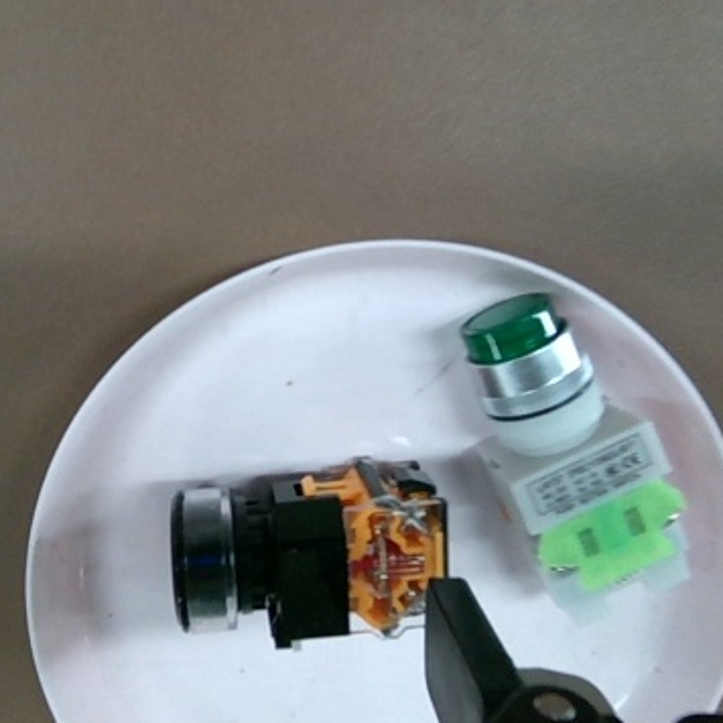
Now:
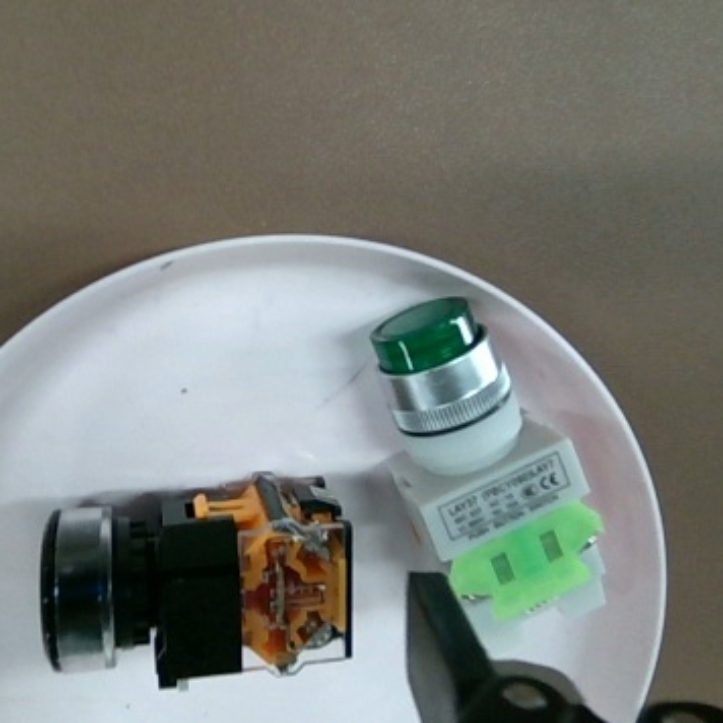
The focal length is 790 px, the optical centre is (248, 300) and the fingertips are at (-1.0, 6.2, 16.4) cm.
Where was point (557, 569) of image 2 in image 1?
[641, 544]
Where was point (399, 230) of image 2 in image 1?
[483, 233]
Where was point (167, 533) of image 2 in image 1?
[279, 509]
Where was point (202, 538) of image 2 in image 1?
[310, 514]
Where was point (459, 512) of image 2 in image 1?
[547, 490]
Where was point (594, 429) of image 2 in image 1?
[673, 413]
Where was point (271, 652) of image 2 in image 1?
[375, 618]
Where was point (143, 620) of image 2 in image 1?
[261, 586]
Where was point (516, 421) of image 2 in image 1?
[598, 406]
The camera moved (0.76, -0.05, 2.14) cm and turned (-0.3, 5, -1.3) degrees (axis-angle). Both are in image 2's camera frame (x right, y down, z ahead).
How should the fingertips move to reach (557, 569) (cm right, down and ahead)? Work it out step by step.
In image 1: (641, 544)
Lens distortion: small
Corrected for the turn = (641, 544) rotated by (0.3, -5, 1.3) degrees = (553, 538)
Disparity in y = 538 - 569 = -31 px
Pixels from centre = 538 - 300 = 238 px
Depth = (focal length * move down - pixels from centre * move ahead) / disparity = (790 * (-0.05) - 238 * 2.14) / (-31) = (-39.5 - 509.32) / (-31) = -548.82 / (-31) = 17.7 cm
Right of the camera = (x - centre x) * depth / focal length = (557 - 248) * 17.7 / 790 = 6.9 cm
Down from the camera = (y - centre y) * depth / focal length = (569 - 300) * 17.7 / 790 = 6.0 cm
From the fingertips = (right, down, depth) - fingertips = (6.9, 6.0, 17.7) - (-1.0, 6.2, 16.4) = (7.9, -0.2, 1.3) cm
Between the fingers? no
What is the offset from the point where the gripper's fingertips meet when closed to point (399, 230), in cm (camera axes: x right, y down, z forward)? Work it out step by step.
In image 1: (483, 233)
Lens distortion: small, but the point shifts too little to triangulate reliably
Depth ~ 19.0 cm
Right of the camera = (x - centre x) * depth / focal length = (399 - 248) * 19.0 / 790 = 3.6 cm
Down from the camera = (y - centre y) * depth / focal length = (230 - 300) * 19.0 / 790 = -1.7 cm
From the fingertips = (right, down, depth) - fingertips = (3.6, -1.7, 19.0) - (-1.0, 6.2, 16.4) = (4.6, -7.9, 2.6) cm
Between the fingers? no
